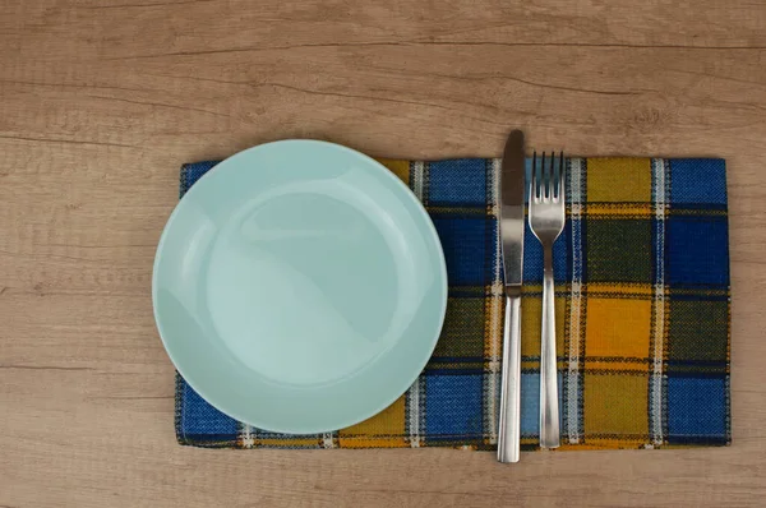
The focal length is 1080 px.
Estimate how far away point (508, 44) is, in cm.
73.4
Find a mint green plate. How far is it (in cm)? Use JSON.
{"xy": [300, 286], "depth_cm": 71.5}
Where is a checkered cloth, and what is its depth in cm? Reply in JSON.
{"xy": [601, 315], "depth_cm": 71.8}
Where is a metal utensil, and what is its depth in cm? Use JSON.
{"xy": [511, 294], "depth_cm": 71.1}
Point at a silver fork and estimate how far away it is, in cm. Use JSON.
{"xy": [547, 236], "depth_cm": 71.2}
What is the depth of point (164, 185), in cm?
73.9
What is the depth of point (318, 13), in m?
0.739
